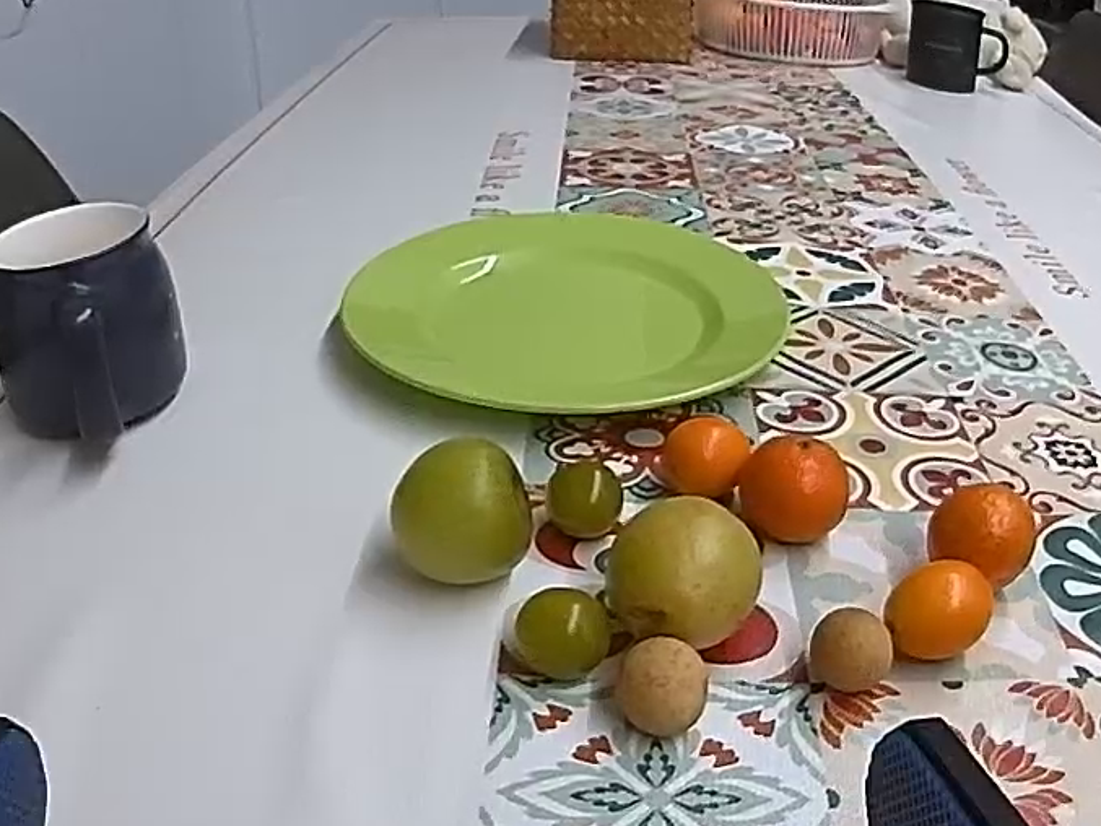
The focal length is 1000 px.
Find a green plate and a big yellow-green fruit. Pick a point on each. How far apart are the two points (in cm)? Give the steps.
Green plate: at (543, 316), depth ≈ 50.3 cm
Big yellow-green fruit: at (462, 506), depth ≈ 31.9 cm
Gap across the image ≈ 9.4 cm
Depth gap = 50.3 − 31.9 = 18.4 cm
Distance = √(gap across the image² + depth gap²) = √(9.4² + 18.4²) = 20.7 cm
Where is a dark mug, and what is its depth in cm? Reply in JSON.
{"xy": [82, 301], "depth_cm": 38.9}
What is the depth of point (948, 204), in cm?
65.9
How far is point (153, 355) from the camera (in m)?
0.433
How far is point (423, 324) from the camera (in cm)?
49.4
